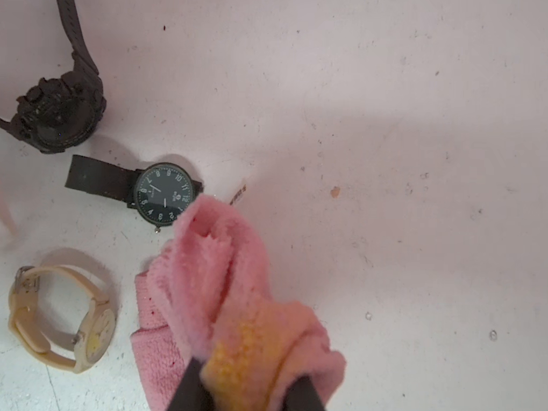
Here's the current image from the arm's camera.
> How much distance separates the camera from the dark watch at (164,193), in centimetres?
24.2 cm.
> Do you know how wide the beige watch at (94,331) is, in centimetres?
6.8 cm.
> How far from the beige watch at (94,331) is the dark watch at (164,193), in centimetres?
8.6 cm.
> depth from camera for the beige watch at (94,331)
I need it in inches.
8.4 in.
